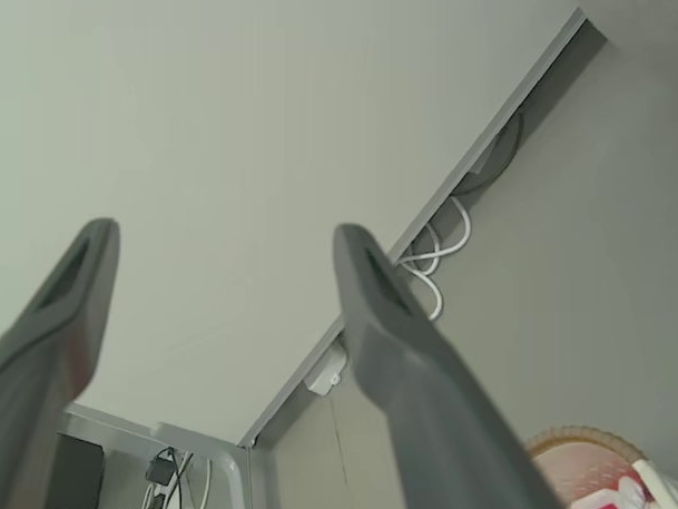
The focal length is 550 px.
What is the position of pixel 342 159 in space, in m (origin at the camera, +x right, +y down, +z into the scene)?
(0.002, -0.132, 0.771)

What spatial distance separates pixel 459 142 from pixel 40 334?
77.2 cm

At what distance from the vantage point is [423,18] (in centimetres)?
68.8

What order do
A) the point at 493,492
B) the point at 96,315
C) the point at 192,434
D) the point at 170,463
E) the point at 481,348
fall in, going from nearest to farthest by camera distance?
1. the point at 493,492
2. the point at 96,315
3. the point at 481,348
4. the point at 192,434
5. the point at 170,463

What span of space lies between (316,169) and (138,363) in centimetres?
45.4

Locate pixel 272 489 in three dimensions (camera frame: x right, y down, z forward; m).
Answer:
(-0.130, 0.444, 1.058)

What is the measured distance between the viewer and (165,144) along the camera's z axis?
2.294 feet

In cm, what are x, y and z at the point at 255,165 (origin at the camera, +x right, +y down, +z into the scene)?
(-11.7, -12.3, 74.6)

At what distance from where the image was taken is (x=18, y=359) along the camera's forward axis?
6.9 centimetres

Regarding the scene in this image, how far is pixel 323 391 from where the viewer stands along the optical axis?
102.7 centimetres

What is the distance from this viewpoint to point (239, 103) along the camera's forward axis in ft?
2.270

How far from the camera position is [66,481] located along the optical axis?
2113 mm

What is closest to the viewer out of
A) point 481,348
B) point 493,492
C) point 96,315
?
point 493,492

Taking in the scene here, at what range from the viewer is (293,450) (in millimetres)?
1048

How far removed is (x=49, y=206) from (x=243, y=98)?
0.316m

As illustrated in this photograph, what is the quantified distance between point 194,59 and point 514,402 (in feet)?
1.851

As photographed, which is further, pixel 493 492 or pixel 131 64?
pixel 131 64

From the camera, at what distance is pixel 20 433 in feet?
0.205

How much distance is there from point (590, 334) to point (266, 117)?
0.453 m

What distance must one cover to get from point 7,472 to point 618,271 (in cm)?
68.4

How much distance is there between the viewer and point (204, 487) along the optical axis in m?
1.326

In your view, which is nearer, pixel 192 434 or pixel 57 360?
pixel 57 360

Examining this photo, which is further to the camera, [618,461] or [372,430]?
[372,430]
